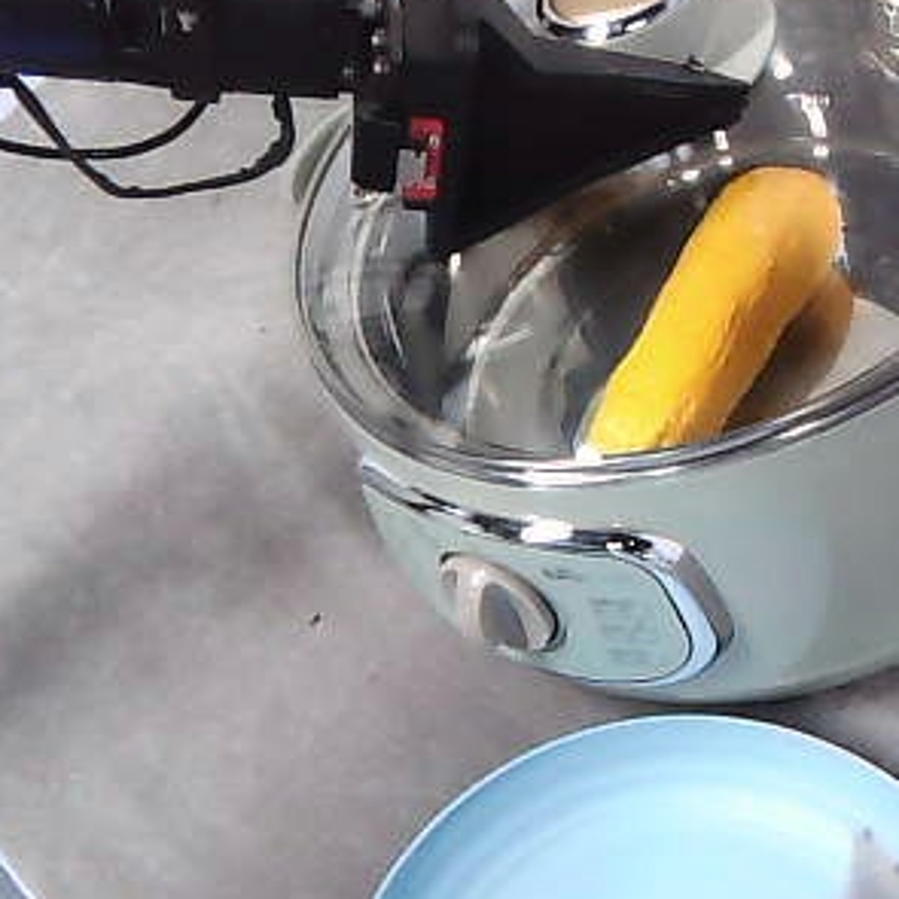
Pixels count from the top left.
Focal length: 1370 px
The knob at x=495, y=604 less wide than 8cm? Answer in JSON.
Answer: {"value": true}
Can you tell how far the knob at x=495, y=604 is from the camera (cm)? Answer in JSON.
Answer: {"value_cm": 39.8}
